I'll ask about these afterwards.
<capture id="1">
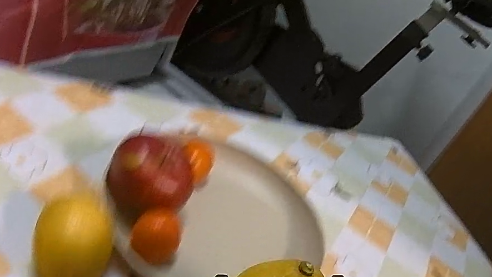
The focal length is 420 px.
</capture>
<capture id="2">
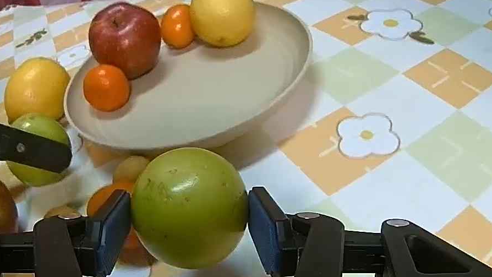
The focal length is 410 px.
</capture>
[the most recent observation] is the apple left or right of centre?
Left.
